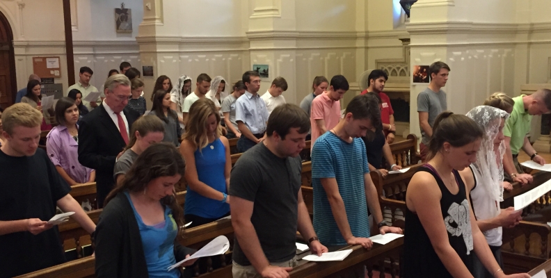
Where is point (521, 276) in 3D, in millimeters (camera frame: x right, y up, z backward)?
(1192, -666, -2881)

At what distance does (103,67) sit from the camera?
14.0 metres

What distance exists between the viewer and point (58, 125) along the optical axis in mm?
5609

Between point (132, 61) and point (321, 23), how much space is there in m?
4.90

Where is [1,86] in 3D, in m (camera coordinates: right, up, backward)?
(-5.95, 1.14, -12.92)

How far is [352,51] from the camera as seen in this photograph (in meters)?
13.5

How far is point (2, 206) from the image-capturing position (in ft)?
10.0

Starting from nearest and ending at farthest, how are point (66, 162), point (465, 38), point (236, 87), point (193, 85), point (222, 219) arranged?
point (222, 219), point (66, 162), point (236, 87), point (465, 38), point (193, 85)

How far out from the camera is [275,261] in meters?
3.03

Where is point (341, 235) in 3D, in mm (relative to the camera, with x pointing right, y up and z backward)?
(402, -587, -3596)

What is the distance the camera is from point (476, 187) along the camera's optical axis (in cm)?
323

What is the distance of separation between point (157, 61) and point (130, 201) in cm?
861

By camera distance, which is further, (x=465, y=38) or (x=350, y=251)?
(x=465, y=38)

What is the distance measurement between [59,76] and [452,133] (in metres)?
12.2

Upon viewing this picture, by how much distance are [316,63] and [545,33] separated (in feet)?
14.5

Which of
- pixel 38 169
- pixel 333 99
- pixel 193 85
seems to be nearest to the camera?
pixel 38 169

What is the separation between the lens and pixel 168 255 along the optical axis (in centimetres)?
272

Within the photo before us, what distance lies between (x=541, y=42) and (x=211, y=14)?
6.28 metres

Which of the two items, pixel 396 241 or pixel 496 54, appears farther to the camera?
pixel 496 54

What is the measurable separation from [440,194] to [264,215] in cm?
86

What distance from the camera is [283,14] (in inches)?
456

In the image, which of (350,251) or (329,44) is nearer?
(350,251)

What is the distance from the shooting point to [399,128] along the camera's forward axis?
41.5 feet
